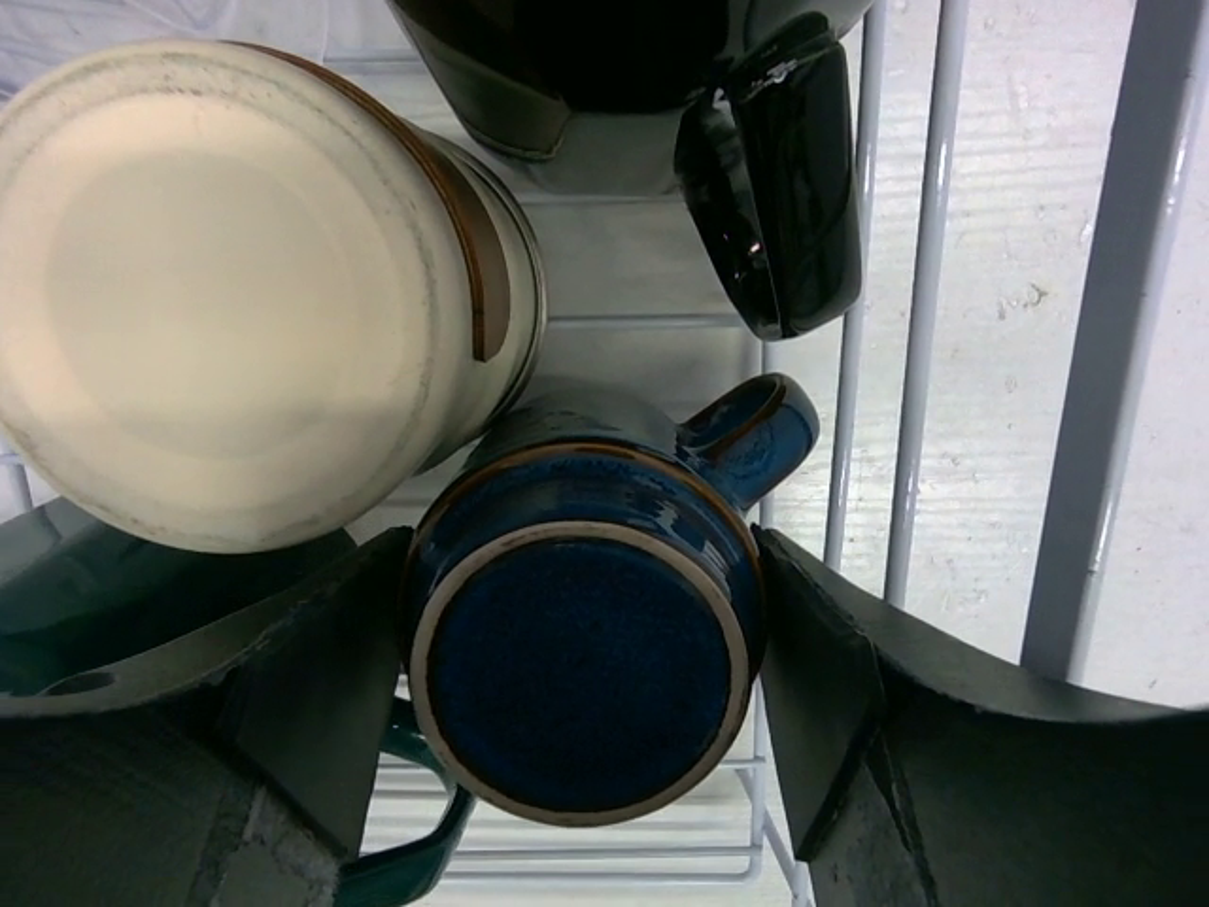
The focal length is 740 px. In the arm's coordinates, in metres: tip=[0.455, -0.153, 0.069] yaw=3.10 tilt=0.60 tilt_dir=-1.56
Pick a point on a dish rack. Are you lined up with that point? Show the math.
Dish rack: at (724, 839)
Spot straight below the gripper: (575, 581)
Gap right in the image ≈ 0.044 m
Gap up in the image ≈ -0.118 m
Image right, in the arm's axes = (cos(yaw), sin(yaw)) = (cos(3.10), sin(3.10)) = (-0.999, 0.042)
Image up, in the arm's axes = (-sin(yaw), cos(yaw)) = (-0.042, -0.999)
Move = gap right × image right + gap up × image up = 0.044 × (-0.999, 0.042) + (-0.118) × (-0.042, -0.999) = (-0.039, 0.120) m
New position = tip + move = (0.455, -0.153) + (-0.039, 0.120) = (0.416, -0.033) m
Distance to move = √((-0.039)² + 0.120²) = 0.126 m
Lined up (within 0.02 m)? 0.126 ≥ 0.02, so no
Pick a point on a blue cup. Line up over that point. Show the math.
Blue cup: at (586, 586)
Spot straight below the gripper: (575, 581)
Gap right in the image ≈ 0.005 m
Gap up in the image ≈ 0.018 m
Image right, in the arm's axes = (cos(yaw), sin(yaw)) = (cos(3.10), sin(3.10)) = (-0.999, 0.042)
Image up, in the arm's axes = (-sin(yaw), cos(yaw)) = (-0.042, -0.999)
Move = gap right × image right + gap up × image up = 0.005 × (-0.999, 0.042) + 0.018 × (-0.042, -0.999) = (-0.006, -0.018) m
New position = tip + move = (0.455, -0.153) + (-0.006, -0.018) = (0.449, -0.171) m
Distance to move = √((-0.006)² + (-0.018)²) = 0.019 m
Lined up before moving (within 0.02 m)? 0.019 < 0.02, so yes
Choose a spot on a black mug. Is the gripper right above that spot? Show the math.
Black mug: at (715, 99)
Spot straight below the gripper: (575, 581)
Gap right in the image ≈ 0.021 m
Gap up in the image ≈ 0.081 m
Image right, in the arm's axes = (cos(yaw), sin(yaw)) = (cos(3.10), sin(3.10)) = (-0.999, 0.042)
Image up, in the arm's axes = (-sin(yaw), cos(yaw)) = (-0.042, -0.999)
Move = gap right × image right + gap up × image up = 0.021 × (-0.999, 0.042) + 0.081 × (-0.042, -0.999) = (-0.024, -0.080) m
New position = tip + move = (0.455, -0.153) + (-0.024, -0.080) = (0.431, -0.233) m
Distance to move = √((-0.024)² + (-0.080)²) = 0.084 m
Lined up (within 0.02 m)? 0.084 ≥ 0.02, so no
